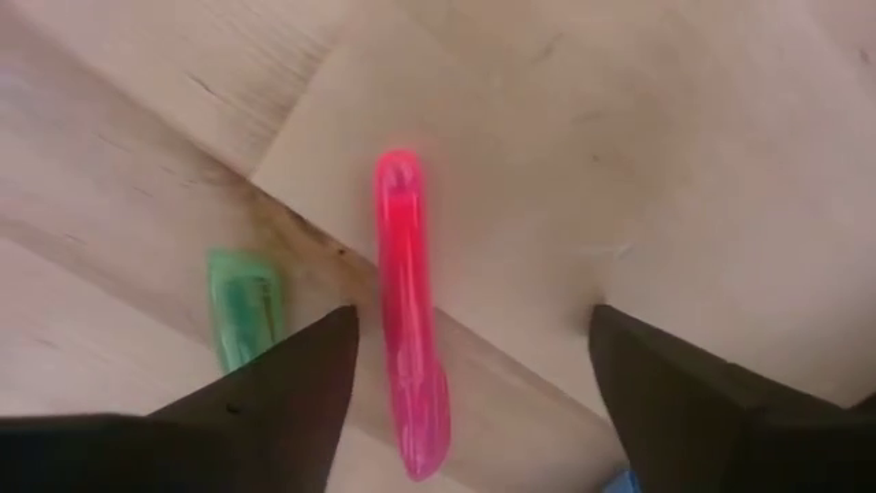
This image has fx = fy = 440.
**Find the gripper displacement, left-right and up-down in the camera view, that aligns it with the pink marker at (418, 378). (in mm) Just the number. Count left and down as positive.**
14, 9

